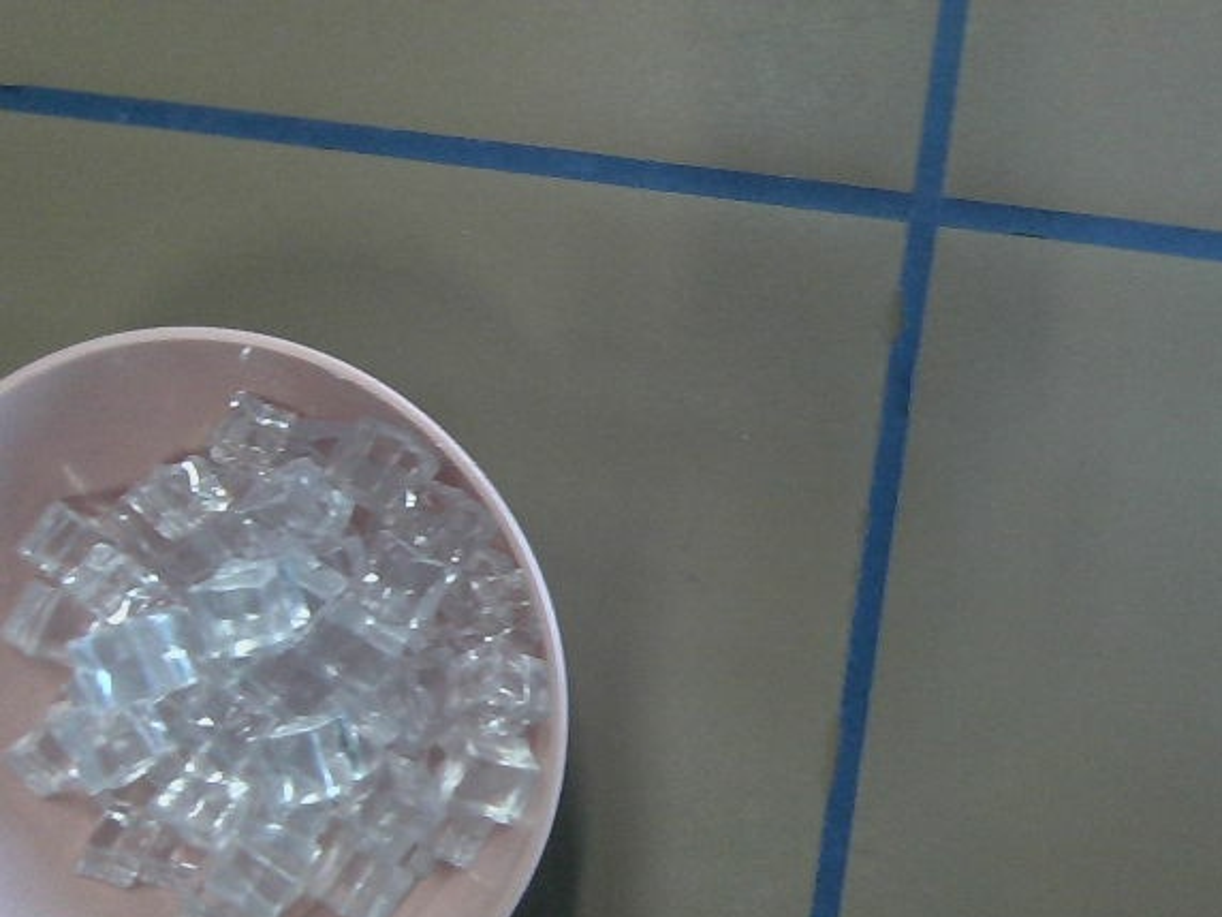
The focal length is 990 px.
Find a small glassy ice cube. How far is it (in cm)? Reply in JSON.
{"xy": [131, 661], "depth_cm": 28.3}
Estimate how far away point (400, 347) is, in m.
0.356
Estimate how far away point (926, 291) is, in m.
0.345
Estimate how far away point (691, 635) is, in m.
0.353
